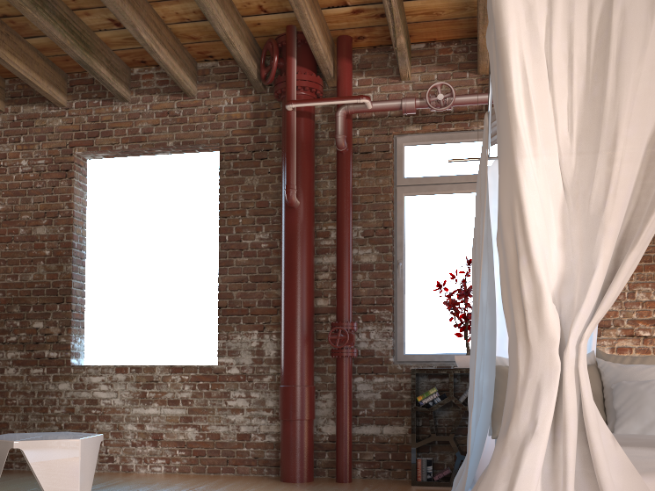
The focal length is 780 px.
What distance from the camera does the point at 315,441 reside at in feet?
19.4

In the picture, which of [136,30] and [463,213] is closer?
[136,30]

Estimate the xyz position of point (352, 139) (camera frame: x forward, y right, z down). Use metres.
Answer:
(6.24, 0.20, -0.83)

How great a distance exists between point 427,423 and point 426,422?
2 cm

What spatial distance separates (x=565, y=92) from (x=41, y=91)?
5098 mm

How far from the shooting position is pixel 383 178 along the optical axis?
6143mm

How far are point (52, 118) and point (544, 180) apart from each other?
539cm

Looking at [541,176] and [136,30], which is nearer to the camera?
[541,176]

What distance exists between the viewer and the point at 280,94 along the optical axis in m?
6.14

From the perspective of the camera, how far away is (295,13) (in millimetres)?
5265

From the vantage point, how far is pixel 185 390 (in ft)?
20.3

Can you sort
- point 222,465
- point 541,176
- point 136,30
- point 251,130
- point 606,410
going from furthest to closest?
1. point 251,130
2. point 222,465
3. point 136,30
4. point 606,410
5. point 541,176

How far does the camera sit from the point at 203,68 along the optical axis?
6.59m

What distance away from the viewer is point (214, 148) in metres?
6.60

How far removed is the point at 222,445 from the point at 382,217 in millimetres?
2202

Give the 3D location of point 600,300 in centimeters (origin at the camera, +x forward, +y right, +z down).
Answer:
(241, 85, 17)

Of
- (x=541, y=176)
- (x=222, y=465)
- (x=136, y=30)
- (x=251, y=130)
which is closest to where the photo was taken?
(x=541, y=176)

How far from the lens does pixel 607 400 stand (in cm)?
410

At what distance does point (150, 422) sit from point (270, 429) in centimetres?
101

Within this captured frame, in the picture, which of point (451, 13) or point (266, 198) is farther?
point (266, 198)

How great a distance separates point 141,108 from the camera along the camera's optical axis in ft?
21.8

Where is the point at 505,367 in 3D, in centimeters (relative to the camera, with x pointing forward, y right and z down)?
(433, 101, 69)

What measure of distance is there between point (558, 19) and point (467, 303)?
3.30 meters
